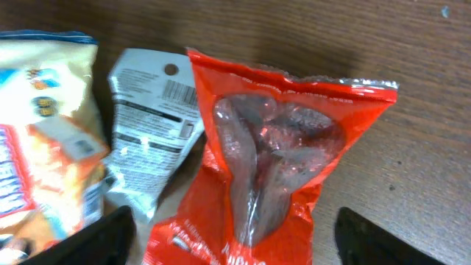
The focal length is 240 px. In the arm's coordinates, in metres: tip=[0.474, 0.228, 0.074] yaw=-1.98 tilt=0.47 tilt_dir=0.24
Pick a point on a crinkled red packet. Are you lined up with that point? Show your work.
Crinkled red packet: pixel (285, 121)
Spot straight below the gripper: (252, 192)
Gap right in the image ≈ 0.016 m
Gap up in the image ≈ 0.038 m
Image right, in the arm's axes = (cos(yaw), sin(yaw)) = (cos(-1.98), sin(-1.98)) = (-0.398, -0.917)
Image up, in the arm's axes = (-sin(yaw), cos(yaw)) = (0.917, -0.398)
Move = gap right × image right + gap up × image up = 0.016 × (-0.398, -0.917) + 0.038 × (0.917, -0.398) = (0.028, -0.030) m
Goal = tip + move = (0.474, 0.228) + (0.028, -0.030) = (0.502, 0.198) m
Length of the move = √(0.028² + (-0.030)²) = 0.041 m
Lined up (within 0.02 m)? 0.041 ≥ 0.02, so no
